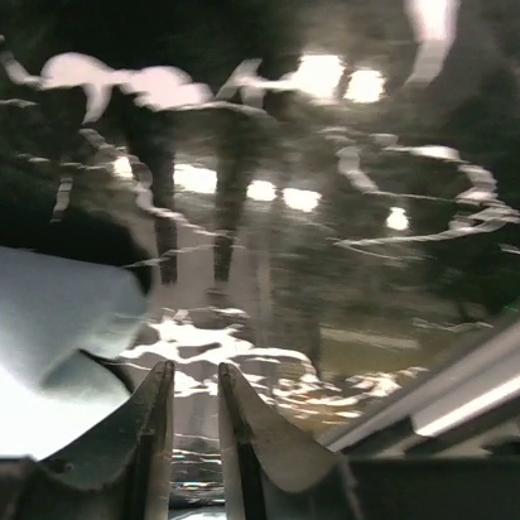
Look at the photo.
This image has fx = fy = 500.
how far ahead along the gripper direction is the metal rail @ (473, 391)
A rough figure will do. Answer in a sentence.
The forward distance from the fingertips along the gripper's pointing direction to the metal rail @ (473, 391) is 0.03 meters.
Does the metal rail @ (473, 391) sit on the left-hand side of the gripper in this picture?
no
